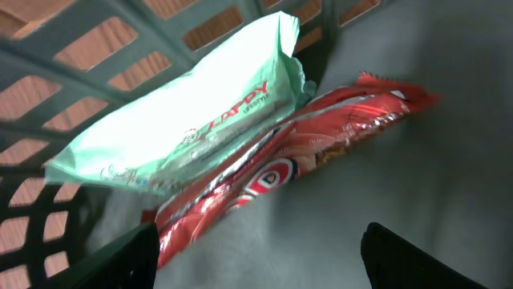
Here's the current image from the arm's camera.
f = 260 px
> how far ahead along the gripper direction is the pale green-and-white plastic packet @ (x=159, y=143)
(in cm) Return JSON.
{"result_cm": 3}
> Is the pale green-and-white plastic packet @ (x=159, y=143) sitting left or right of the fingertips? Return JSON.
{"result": "left"}
